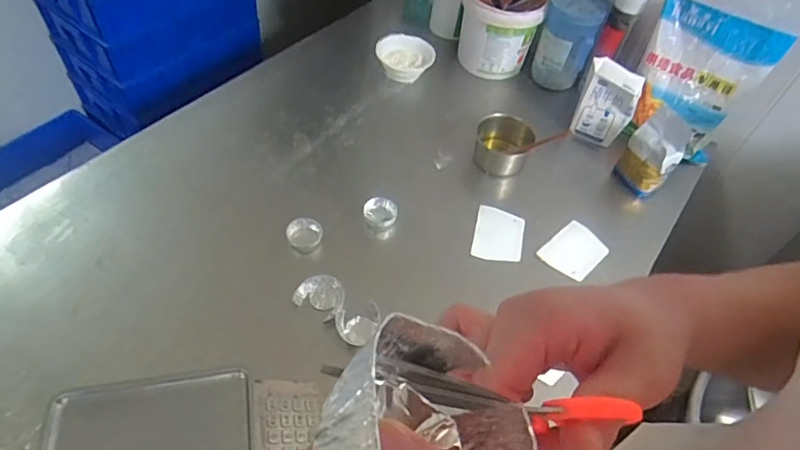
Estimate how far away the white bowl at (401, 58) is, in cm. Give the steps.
Edge pixels: (375, 55), (436, 55)
Actual size ≈ 15.0 cm
Size in the image = 436 - 375 = 61 px
Focal length ≈ 520 px
Distance = focal length · actual size / size in the image = 520 · 15.0 / 61 = 127.9 cm
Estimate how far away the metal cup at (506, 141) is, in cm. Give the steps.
Edge pixels: (504, 113), (504, 177)
Actual size ≈ 14.1 cm
Size in the image = 177 - 113 = 64 px
Distance = focal length · actual size / size in the image = 520 · 14.1 / 64 = 114.6 cm
